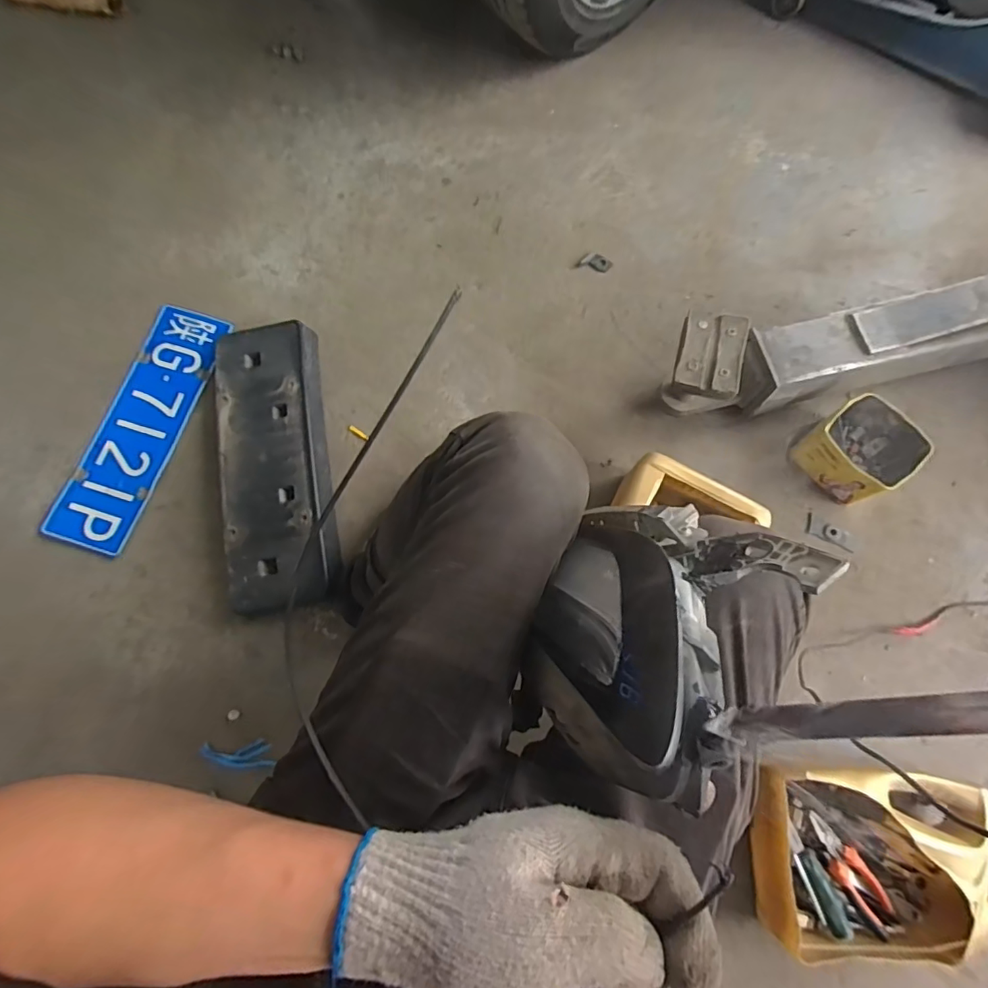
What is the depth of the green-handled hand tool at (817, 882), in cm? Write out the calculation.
Opposite edges: (789, 825), (847, 940)
Real span parallel to the image plane ≈ 16.7 cm
Span in pixels = √((847 − 789)² + (940 − 825)²) = 129 px
Focal length ≈ 500 px
Distance = focal length × real span ÷ span in pixels = 500 × 16.7 ÷ 129 = 64.7 cm
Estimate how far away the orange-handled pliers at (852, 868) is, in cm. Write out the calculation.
Opposite edges: (808, 815), (892, 929)
Real span parallel to the image plane ≈ 18.4 cm
Span in pixels = √((892 − 808)² + (929 − 815)²) = 142 px
Distance = focal length × real span ÷ span in pixels = 500 × 18.4 ÷ 142 = 64.8 cm
